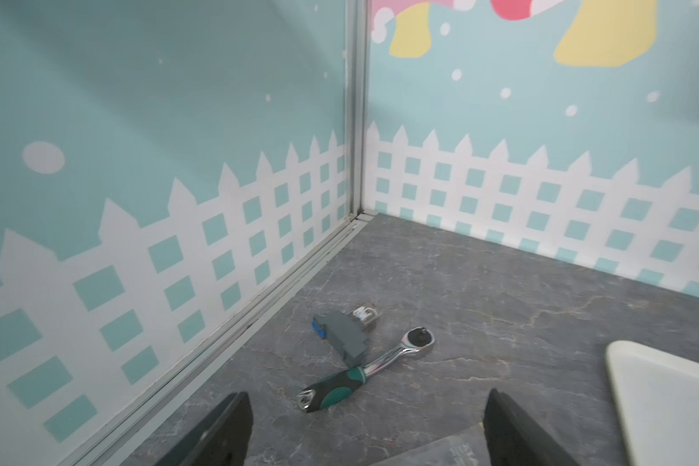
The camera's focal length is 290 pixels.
Input: If I wanted my jaws lined up with the small grey block near (342, 335), how far would I slide sideways? Answer in centimetres. Round it.
Output: 2 cm left
Input: The ratchet wrench near (368, 368) closer than 13 cm to the fingertips? Yes or no?
Output: no
Input: how far till the fingertips are even with the small grey block near (342, 335)
Answer in centimetres. Round it.
Output: 16 cm
